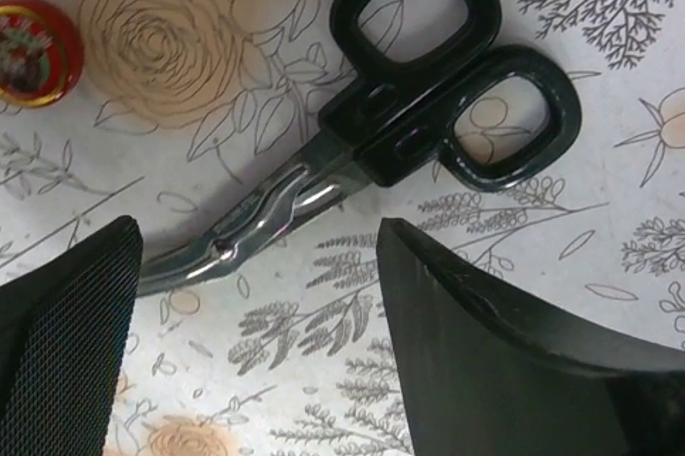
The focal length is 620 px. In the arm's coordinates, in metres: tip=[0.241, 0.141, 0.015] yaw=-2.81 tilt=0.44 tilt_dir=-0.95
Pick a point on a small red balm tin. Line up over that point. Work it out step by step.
Small red balm tin: pixel (24, 38)
Going straight down, the gripper lands at: (263, 217)
Gap right in the image ≈ -0.053 m
Gap up in the image ≈ 0.046 m
Image right, in the arm's axes = (cos(yaw), sin(yaw)) = (cos(-2.81), sin(-2.81)) = (-0.946, -0.326)
Image up, in the arm's axes = (-sin(yaw), cos(yaw)) = (0.326, -0.946)
Move = gap right × image right + gap up × image up = -0.053 × (-0.946, -0.326) + 0.046 × (0.326, -0.946) = (0.065, -0.026) m
Goal = tip + move = (0.241, 0.141) + (0.065, -0.026) = (0.306, 0.115) m
Length of the move = √(0.065² + (-0.026)²) = 0.070 m
Lined up already (within 0.02 m)? 0.070 ≥ 0.02, so no
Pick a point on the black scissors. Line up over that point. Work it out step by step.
Black scissors: pixel (387, 119)
Going straight down, the gripper lands at: (263, 217)
Gap right in the image ≈ 0.029 m
Gap up in the image ≈ 0.028 m
Image right, in the arm's axes = (cos(yaw), sin(yaw)) = (cos(-2.81), sin(-2.81)) = (-0.946, -0.326)
Image up, in the arm's axes = (-sin(yaw), cos(yaw)) = (0.326, -0.946)
Move = gap right × image right + gap up × image up = 0.029 × (-0.946, -0.326) + 0.028 × (0.326, -0.946) = (-0.018, -0.036) m
Goal = tip + move = (0.241, 0.141) + (-0.018, -0.036) = (0.223, 0.105) m
Length of the move = √((-0.018)² + (-0.036)²) = 0.040 m
Lined up already (within 0.02 m)? 0.040 ≥ 0.02, so no
